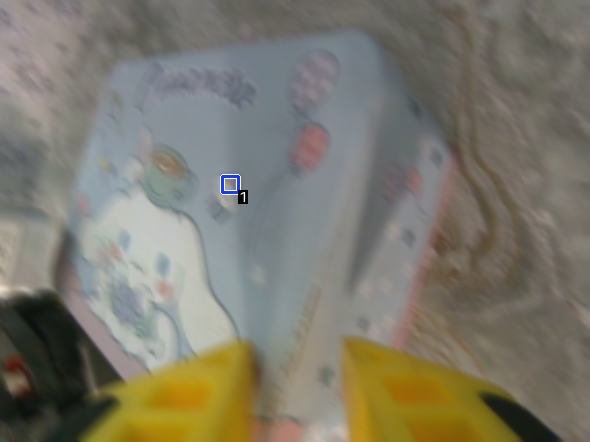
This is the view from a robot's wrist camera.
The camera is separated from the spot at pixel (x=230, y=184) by 4 in.
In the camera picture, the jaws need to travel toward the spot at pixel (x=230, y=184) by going up.
